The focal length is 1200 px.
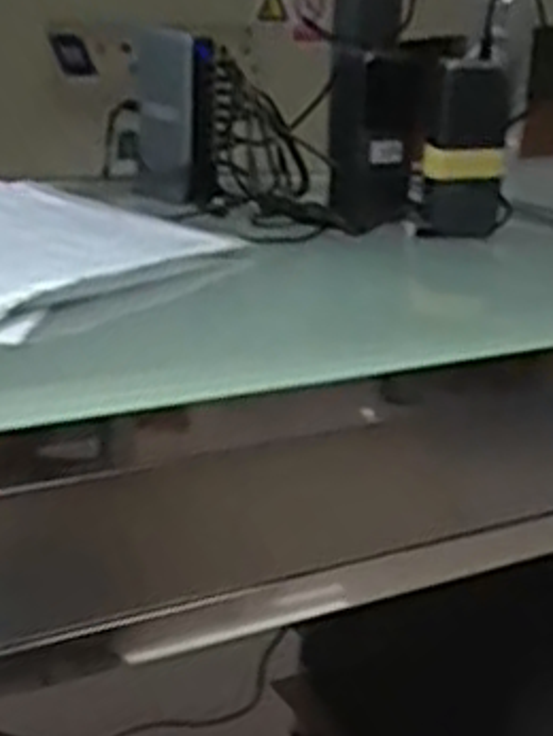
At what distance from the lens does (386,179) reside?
40.91 inches

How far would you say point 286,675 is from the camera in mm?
1501

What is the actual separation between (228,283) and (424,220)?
212 millimetres

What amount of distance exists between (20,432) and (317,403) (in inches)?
7.32

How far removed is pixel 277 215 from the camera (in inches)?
40.78

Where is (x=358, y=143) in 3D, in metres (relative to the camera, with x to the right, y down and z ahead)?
(0.068, -0.183, 1.033)

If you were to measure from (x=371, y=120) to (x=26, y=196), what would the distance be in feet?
0.958

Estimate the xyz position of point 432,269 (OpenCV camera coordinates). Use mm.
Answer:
(128, -79, 1000)

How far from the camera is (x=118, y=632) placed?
648mm

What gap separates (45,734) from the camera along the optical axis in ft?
4.583

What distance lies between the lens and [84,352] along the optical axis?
74.3cm

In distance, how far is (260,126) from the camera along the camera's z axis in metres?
1.051

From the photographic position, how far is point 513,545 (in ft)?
2.471

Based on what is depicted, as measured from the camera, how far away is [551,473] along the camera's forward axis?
91.6 cm

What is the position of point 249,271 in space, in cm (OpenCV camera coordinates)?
(-1.9, -6.9, 90.4)

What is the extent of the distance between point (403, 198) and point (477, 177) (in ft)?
0.256

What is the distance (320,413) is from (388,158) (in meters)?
0.399
